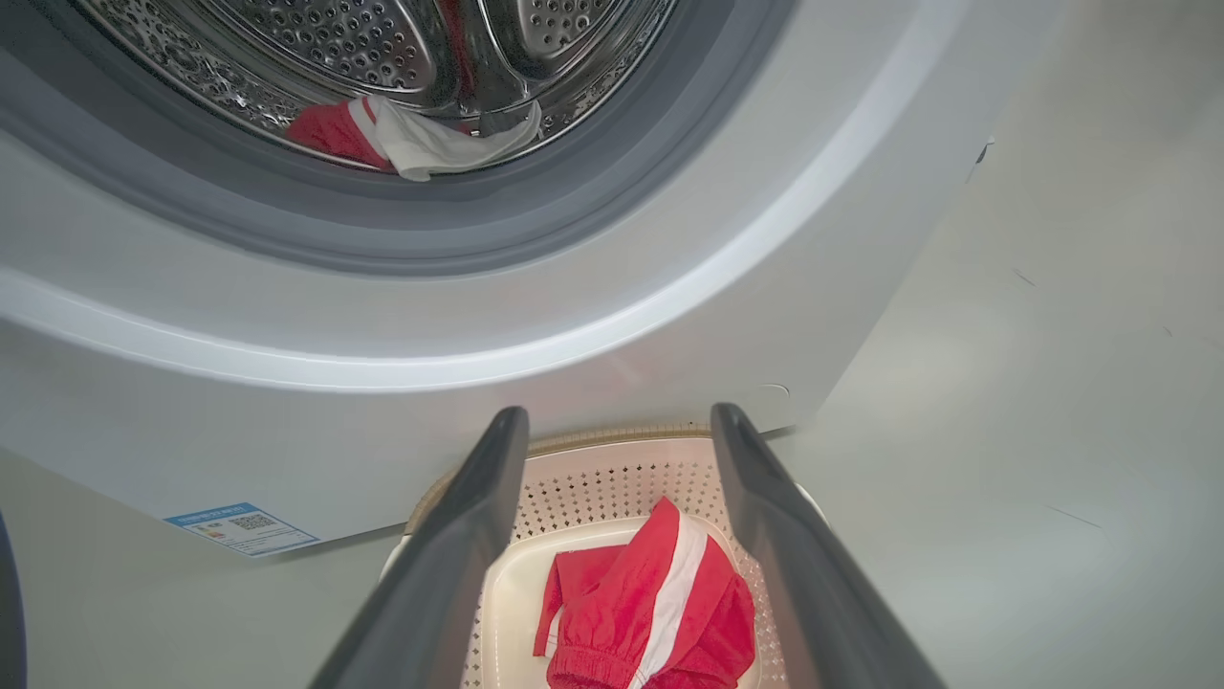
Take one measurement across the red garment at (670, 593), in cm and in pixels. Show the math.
Physical span ≈ 16.1 cm
Edge pixels: (545, 593), (750, 593)
Apparent span = 750 - 545 = 205 px
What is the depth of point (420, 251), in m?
0.234
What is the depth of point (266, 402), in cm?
27.0
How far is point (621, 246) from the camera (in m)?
0.262
